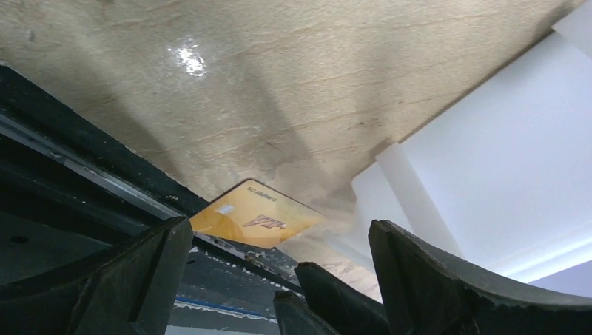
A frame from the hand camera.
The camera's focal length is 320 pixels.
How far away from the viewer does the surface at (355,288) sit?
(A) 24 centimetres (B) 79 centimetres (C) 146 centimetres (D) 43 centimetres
D

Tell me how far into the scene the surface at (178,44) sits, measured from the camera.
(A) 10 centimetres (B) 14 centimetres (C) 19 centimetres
A

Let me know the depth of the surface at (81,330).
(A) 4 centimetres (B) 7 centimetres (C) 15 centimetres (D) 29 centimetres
B

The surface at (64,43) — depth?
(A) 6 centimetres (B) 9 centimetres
B

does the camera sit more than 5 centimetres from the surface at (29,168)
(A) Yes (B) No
A

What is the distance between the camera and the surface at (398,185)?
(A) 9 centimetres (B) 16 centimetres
B

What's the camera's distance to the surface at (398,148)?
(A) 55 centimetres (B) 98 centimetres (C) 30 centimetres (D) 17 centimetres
D

